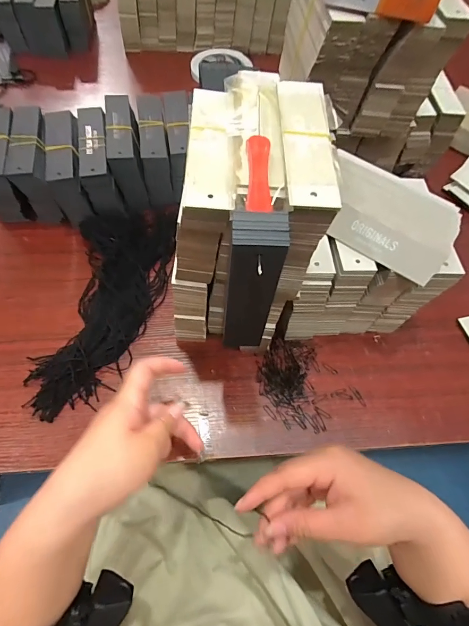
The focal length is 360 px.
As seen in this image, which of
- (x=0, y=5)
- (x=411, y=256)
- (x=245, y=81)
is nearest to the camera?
(x=245, y=81)

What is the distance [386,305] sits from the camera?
0.391 meters

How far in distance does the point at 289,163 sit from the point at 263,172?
21 millimetres

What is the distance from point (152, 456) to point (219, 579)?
22.9 cm

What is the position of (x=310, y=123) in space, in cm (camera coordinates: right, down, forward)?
(5.2, -13.1, 26.6)

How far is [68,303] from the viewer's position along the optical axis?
1.383 ft

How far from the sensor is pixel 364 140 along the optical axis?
452 millimetres

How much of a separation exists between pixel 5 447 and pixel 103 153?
345 millimetres

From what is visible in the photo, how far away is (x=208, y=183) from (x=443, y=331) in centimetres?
35.1

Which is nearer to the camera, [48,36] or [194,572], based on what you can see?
[194,572]

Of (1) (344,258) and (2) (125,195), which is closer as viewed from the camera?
(1) (344,258)

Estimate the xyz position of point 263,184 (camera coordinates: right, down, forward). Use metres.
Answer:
(0.017, -0.078, 0.232)

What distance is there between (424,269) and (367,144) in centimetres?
20.6

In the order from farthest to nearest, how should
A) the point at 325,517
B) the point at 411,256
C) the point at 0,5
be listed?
1. the point at 0,5
2. the point at 411,256
3. the point at 325,517

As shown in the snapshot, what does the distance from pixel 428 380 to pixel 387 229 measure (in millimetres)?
184

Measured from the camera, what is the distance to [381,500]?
0.837 ft

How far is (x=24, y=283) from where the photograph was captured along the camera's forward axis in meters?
0.425

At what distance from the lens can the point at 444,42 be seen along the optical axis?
37.4 centimetres

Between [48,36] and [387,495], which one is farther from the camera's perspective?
[48,36]

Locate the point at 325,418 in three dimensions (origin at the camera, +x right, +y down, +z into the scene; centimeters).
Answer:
(9.4, 11.2, 37.3)

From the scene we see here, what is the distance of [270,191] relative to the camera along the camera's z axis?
0.231 m

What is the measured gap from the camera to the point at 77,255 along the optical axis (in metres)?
0.462

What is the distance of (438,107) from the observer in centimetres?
47.8
